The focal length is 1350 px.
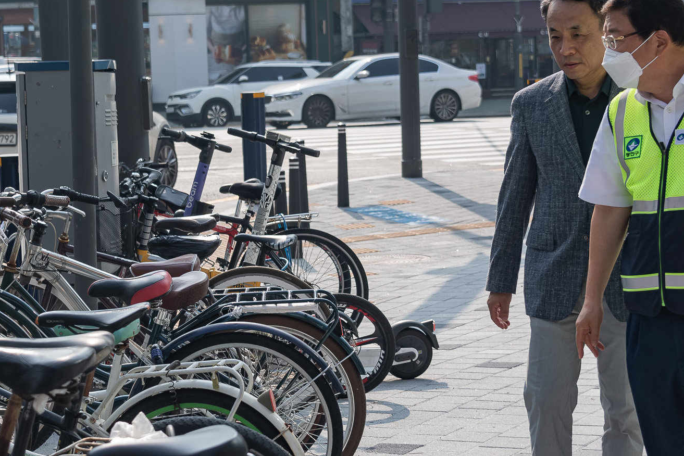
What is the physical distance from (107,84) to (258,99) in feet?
10.3

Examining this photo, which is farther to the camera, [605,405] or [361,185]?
[361,185]

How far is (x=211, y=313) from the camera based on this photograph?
505 cm

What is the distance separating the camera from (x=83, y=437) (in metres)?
3.51

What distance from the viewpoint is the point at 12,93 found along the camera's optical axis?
1608 centimetres

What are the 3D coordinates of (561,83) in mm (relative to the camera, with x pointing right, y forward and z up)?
(717, 4453, 472)

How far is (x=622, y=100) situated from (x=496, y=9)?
1631 inches

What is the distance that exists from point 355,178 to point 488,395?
11.3 metres

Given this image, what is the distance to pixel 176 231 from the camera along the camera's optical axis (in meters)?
6.86

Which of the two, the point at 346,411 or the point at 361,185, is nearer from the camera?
the point at 346,411

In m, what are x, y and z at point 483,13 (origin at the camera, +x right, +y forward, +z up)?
(4.62, 44.47, 7.00)

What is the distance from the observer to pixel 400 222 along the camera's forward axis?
14.1 m

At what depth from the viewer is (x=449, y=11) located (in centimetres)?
4409

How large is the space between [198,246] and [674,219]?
2.71 m

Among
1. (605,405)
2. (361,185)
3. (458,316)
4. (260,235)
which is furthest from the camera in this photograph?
(361,185)

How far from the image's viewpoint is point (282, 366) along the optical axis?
4.81 m

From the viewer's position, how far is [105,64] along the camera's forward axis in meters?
8.04

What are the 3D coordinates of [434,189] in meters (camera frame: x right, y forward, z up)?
(1.15, 16.79, 0.48)

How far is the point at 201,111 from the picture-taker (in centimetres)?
3047

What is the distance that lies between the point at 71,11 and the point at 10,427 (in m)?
5.43

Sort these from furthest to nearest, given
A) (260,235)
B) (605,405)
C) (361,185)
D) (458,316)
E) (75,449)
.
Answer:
(361,185), (458,316), (260,235), (605,405), (75,449)

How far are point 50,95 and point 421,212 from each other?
7.38 meters

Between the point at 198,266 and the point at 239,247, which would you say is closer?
the point at 198,266
